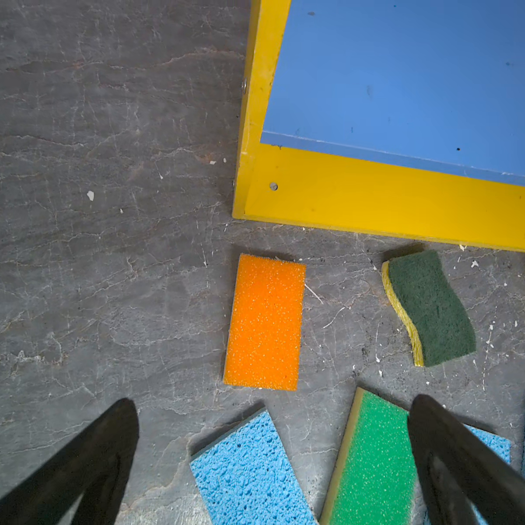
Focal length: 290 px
How much space is there between your fingertips and the orange sponge near column 265, row 330? (Unit: meters)

0.186 meters

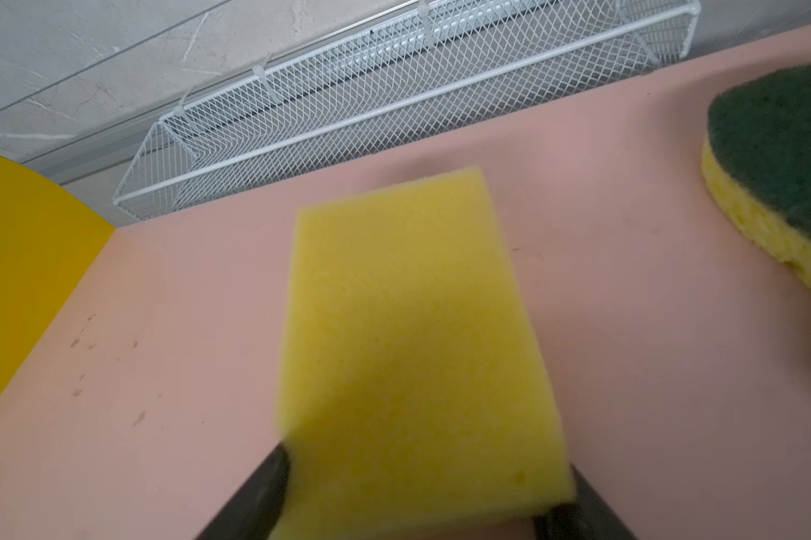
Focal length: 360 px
How much space is there between your fingertips and the plain yellow rectangular foam sponge near column 420, row 422? (Unit: meters)

0.020 meters

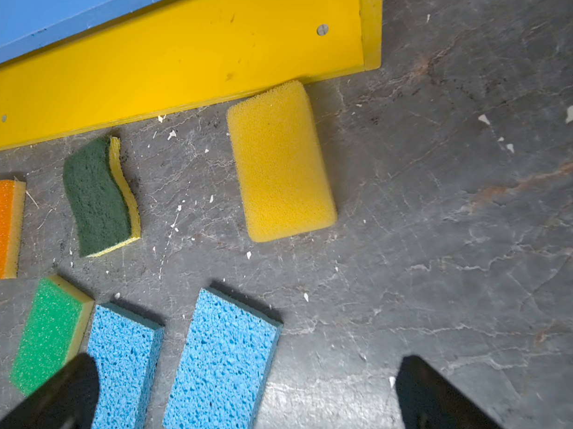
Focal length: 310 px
How much space is there between your fingertips and the plain yellow foam sponge near column 282, row 175? (Unit: meters)

0.166 meters

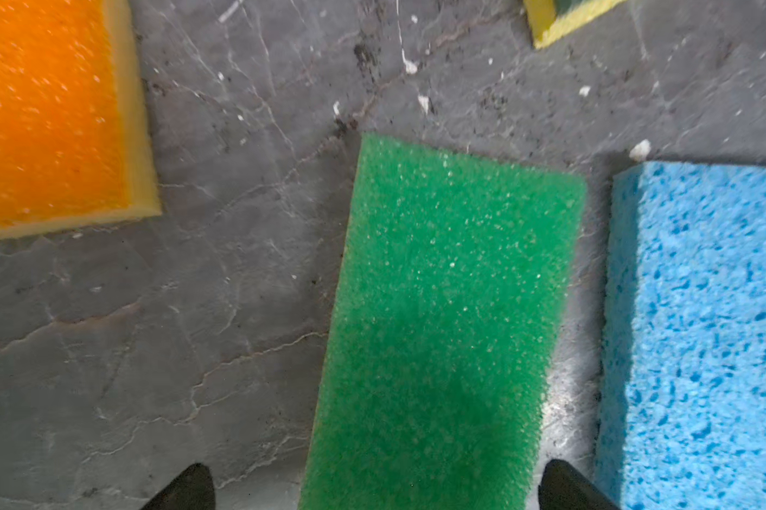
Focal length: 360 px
How much space is there between your fingertips and the light blue sponge near column 745, row 283? (Unit: meters)

0.122 meters

